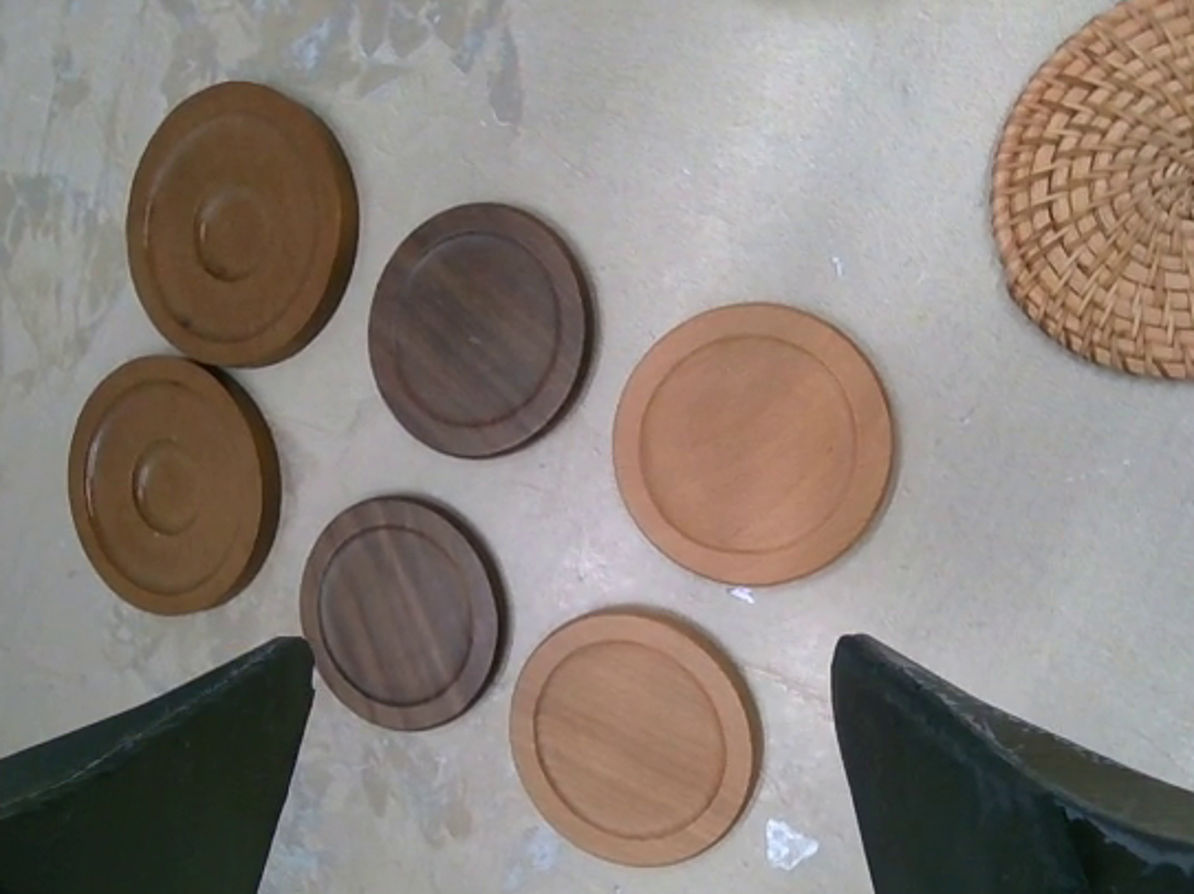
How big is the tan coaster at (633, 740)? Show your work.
True size ≈ 8.7 cm
Opposite edges: (635, 613), (635, 864)
Size in pixels = 864 - 613 = 251 px
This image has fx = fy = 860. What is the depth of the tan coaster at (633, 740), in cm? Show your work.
Distance = focal length · true size / size in pixels = 860 · 8.7 / 251 = 29.8 cm
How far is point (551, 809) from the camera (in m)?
0.305
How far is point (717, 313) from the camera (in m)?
0.273
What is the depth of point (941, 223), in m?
0.253
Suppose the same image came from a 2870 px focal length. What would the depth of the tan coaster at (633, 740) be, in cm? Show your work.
Distance = focal length · true size / size in pixels = 2870 · 8.7 / 251 = 99.5 cm
